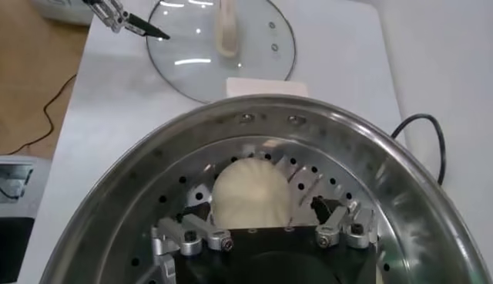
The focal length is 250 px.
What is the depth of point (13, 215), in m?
0.738
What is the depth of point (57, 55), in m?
1.198
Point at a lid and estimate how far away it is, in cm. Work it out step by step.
Location: (192, 65)
Opposite edges: (149, 51), (295, 51)
Span in pixels = 295 - 149 = 146 px
Physical span ~ 27.2 cm
Distance from the camera = focal length * physical span / span in pixels = 250 * 27.2 / 146 = 46.6 cm
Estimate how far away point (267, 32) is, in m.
0.493
